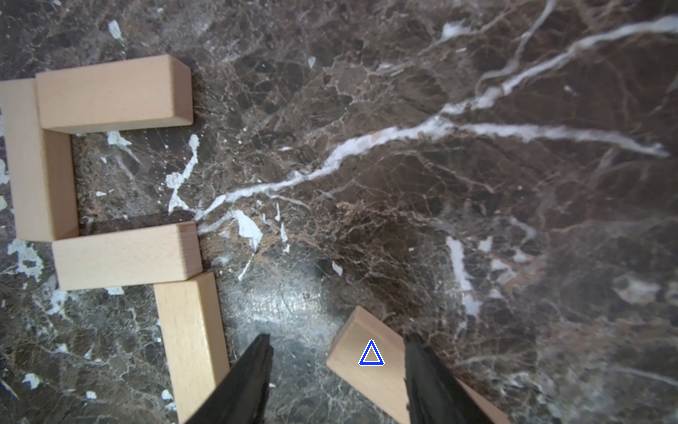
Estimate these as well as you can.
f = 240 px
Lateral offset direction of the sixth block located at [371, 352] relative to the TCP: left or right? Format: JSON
{"estimate": "right"}
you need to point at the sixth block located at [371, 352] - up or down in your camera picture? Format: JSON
{"estimate": "down"}
